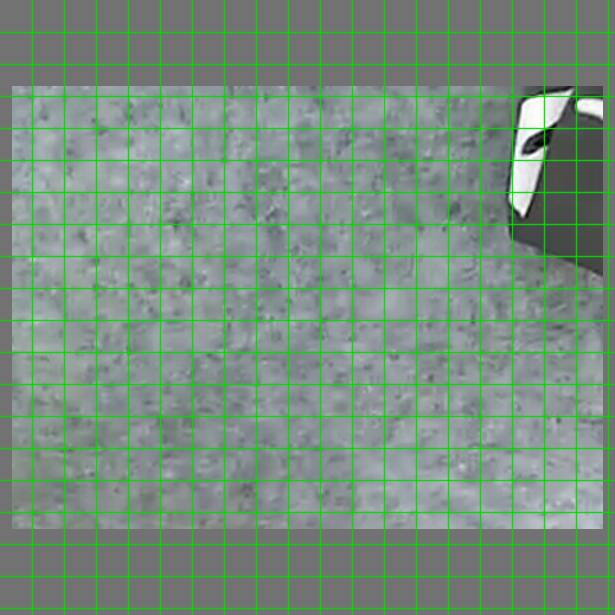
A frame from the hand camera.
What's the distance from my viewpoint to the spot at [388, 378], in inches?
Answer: 8.6 inches
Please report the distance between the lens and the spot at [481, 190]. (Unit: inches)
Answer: 8.1 inches
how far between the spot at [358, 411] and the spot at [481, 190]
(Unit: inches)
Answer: 2.2 inches
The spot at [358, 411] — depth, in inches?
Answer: 8.7 inches
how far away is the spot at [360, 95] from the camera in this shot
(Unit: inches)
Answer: 7.9 inches
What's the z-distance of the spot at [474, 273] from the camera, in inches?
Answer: 8.3 inches
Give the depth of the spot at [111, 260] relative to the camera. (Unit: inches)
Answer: 8.3 inches
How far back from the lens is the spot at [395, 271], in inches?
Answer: 8.3 inches
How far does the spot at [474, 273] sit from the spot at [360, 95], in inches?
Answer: 1.7 inches
